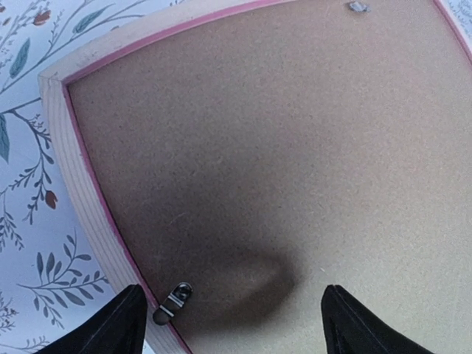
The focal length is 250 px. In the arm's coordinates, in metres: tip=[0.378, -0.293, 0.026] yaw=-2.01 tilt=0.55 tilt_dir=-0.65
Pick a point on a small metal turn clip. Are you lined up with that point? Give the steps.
Small metal turn clip: at (178, 298)
Spot straight below the gripper: (230, 287)
Offset right in the image ~ -0.024 m
Offset up in the image ~ -0.003 m
Image right, in the arm's axes = (cos(yaw), sin(yaw)) = (cos(-2.01), sin(-2.01)) = (-0.425, -0.905)
Image up, in the arm's axes = (-sin(yaw), cos(yaw)) = (0.905, -0.425)
Move = offset right * image right + offset up * image up = -0.024 * (-0.425, -0.905) + (-0.003) * (0.905, -0.425) = (0.007, 0.023) m
Goal = tip + move = (0.378, -0.293) + (0.007, 0.023) = (0.385, -0.270) m
Distance to move = sqrt(0.007**2 + 0.023**2) = 0.024 m
Lined up (within 0.02 m)? 0.024 >= 0.02, so no
